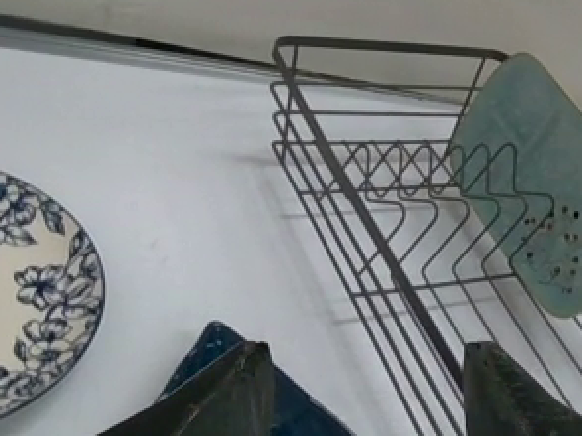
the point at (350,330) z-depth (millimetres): 567
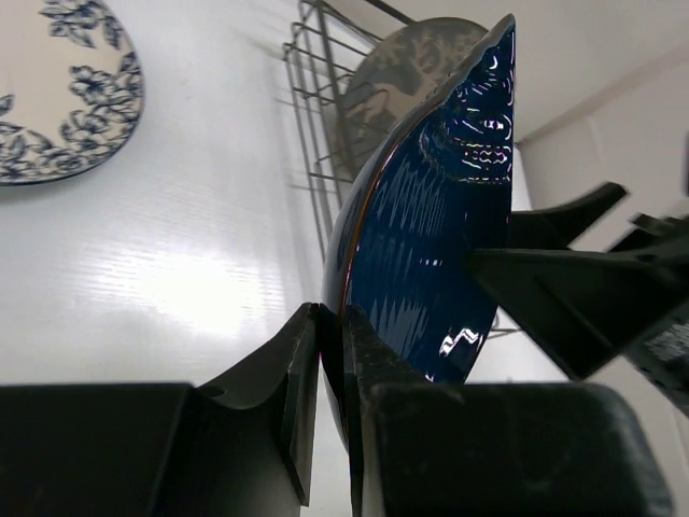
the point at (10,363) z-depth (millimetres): 265
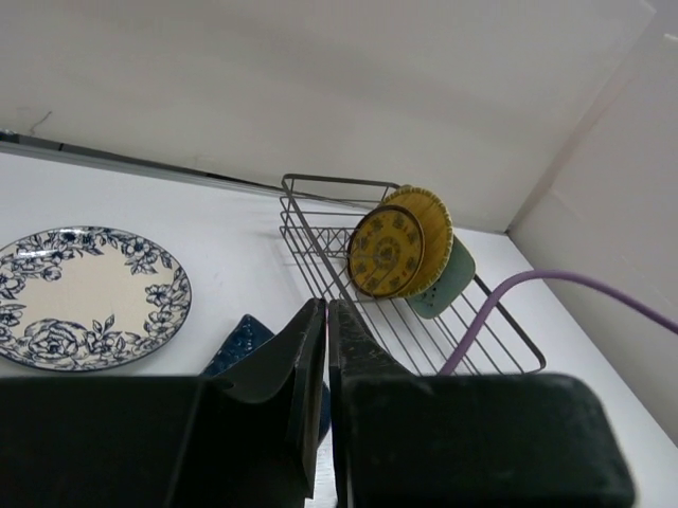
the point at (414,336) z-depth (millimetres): 652
